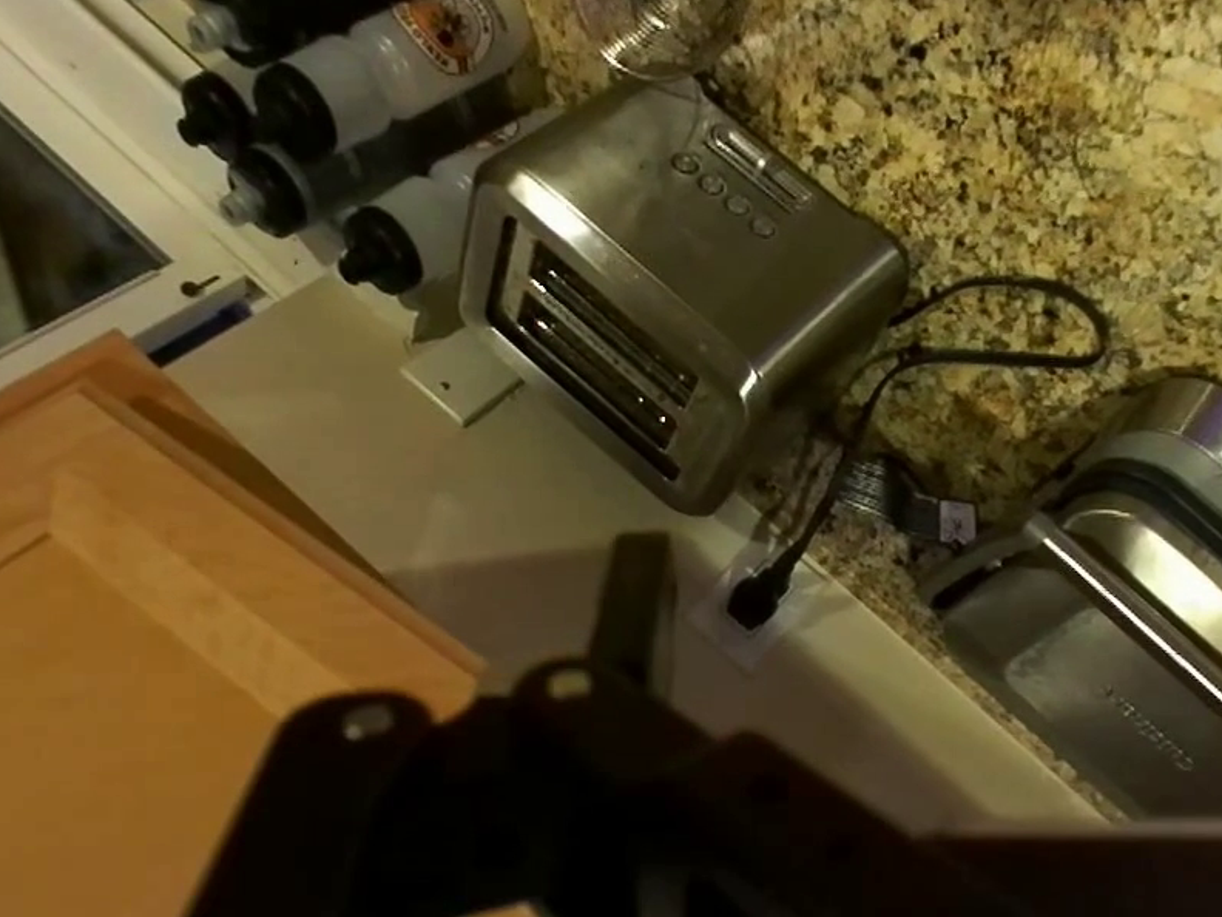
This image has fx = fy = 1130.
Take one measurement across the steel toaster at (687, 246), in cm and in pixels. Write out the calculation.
Actual span ≈ 24.1 cm
Opposite edges: (556, 402), (770, 150)
Span in pixels = √((770 − 556)² + (402 − 150)²) = 331 px
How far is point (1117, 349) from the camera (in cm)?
77.8
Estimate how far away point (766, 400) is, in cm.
74.0
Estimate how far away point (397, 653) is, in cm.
45.1
